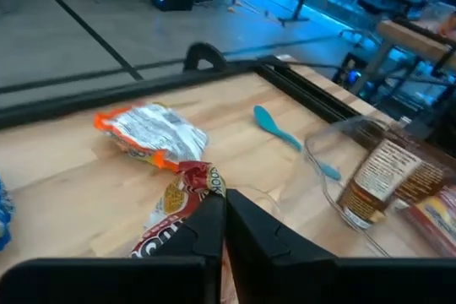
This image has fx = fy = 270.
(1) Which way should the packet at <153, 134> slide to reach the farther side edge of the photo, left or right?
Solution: right
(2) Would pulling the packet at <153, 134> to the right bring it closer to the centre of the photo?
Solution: yes
